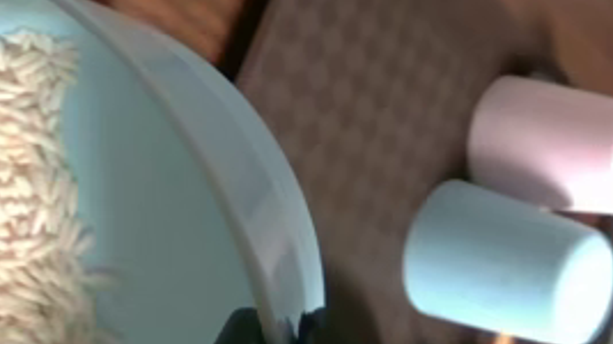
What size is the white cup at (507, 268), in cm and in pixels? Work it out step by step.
Actual size ≈ 10.2 cm
Endpoints: (408, 235), (611, 303)
Size in pixels = √((611 - 408)² + (303 - 235)²) = 214 px
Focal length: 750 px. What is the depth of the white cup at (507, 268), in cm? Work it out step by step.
Depth = focal length × actual size / size in pixels = 750 × 10.2 / 214 = 35.7 cm
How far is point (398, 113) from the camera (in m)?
0.38
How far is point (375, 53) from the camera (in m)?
0.36
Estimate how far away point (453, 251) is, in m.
0.37
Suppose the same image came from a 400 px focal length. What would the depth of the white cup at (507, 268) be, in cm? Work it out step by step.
Depth = focal length × actual size / size in pixels = 400 × 10.2 / 214 = 19.1 cm
